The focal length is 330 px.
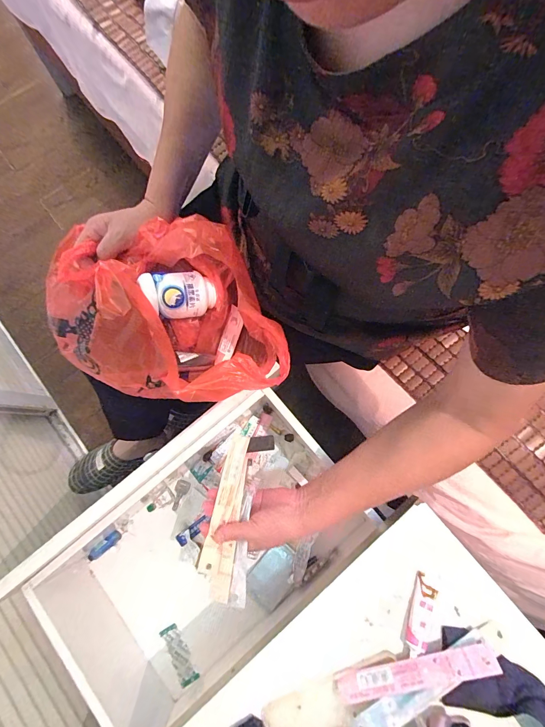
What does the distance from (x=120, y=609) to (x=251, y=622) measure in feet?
0.751

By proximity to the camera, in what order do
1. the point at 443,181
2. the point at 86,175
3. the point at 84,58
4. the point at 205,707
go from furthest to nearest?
the point at 86,175, the point at 84,58, the point at 205,707, the point at 443,181

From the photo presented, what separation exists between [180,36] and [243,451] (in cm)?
52.3

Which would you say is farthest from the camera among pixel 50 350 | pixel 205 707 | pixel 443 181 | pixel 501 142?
pixel 50 350

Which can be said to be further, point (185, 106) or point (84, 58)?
point (84, 58)

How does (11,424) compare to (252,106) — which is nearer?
(252,106)

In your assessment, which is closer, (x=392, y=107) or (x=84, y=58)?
(x=392, y=107)

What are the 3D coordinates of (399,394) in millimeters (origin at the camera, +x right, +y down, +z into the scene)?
(217, 52, 558)

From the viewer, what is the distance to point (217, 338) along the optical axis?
47.7cm

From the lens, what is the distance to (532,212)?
161 millimetres

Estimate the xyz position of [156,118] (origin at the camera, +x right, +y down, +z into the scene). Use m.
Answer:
(-0.238, -0.501, 0.667)

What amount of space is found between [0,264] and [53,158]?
481mm

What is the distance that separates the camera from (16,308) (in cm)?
107.3

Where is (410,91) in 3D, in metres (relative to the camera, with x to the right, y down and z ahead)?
(0.073, -0.143, 0.171)

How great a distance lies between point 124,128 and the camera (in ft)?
2.761

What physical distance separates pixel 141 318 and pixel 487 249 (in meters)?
0.326

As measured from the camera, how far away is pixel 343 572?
41.3 cm

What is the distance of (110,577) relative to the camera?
570mm

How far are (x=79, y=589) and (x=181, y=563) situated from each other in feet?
0.560

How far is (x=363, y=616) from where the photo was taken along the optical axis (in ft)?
1.321

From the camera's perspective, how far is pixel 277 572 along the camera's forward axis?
566 millimetres

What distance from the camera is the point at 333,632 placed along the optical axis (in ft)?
1.295

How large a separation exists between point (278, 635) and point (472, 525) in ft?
1.143
